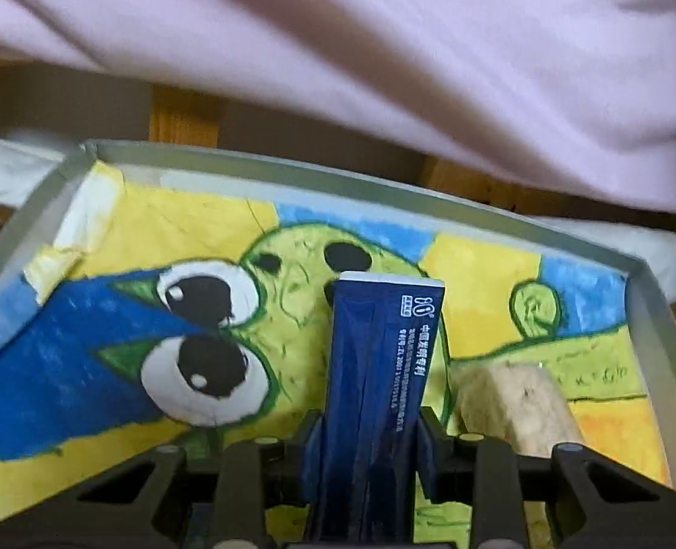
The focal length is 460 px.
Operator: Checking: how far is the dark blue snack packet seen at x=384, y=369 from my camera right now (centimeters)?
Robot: I'd say 14.6 cm.
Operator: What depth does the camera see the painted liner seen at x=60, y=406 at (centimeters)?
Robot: Maybe 15.4 cm.
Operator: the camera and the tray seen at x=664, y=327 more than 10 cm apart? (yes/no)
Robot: yes
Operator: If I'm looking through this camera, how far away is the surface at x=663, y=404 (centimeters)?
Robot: About 19.1 cm from the camera.
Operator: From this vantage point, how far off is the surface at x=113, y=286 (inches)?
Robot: The surface at x=113, y=286 sits about 7.9 in away.
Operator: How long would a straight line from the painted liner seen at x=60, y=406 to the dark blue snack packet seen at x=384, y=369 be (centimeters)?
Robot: Straight line: 13.2 cm.
